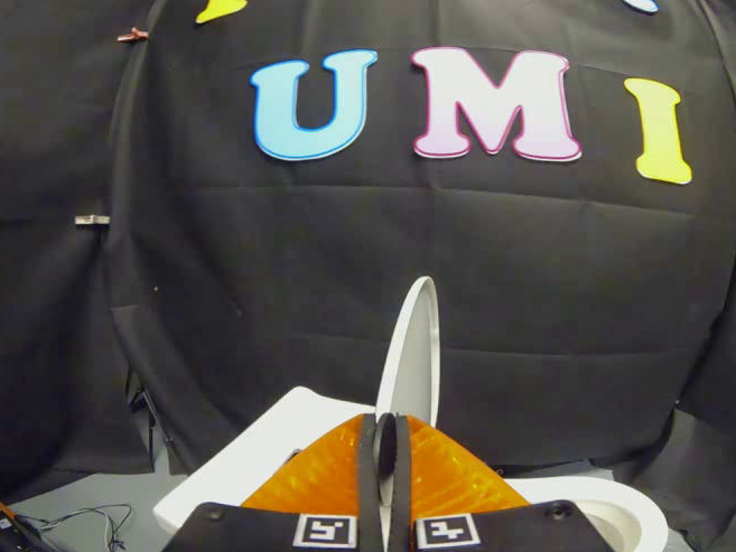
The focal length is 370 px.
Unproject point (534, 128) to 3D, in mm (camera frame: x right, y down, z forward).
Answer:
(337, -349, 639)

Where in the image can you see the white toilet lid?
[412, 359]

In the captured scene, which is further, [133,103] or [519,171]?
[133,103]

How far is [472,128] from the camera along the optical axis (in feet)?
2.18

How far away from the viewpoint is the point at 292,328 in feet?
2.69

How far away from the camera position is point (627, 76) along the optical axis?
582mm

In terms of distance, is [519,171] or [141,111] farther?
[141,111]

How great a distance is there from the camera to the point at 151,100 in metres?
0.83

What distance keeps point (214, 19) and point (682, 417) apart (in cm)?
200.3

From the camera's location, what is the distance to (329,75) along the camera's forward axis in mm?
715

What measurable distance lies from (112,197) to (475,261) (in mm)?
1012

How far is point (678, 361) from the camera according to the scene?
0.67 m

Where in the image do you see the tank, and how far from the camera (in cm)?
[269,455], 37.6 cm

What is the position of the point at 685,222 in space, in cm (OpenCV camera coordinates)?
(72.2, -14.2, 59.9)

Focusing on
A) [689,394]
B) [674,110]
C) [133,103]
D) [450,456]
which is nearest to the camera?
[450,456]

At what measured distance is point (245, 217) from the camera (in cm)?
79.3

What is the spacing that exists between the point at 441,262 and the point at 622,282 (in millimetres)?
404

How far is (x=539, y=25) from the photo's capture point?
609mm

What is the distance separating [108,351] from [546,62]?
1488 mm

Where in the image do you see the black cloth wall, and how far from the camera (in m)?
[560, 303], 0.684 m
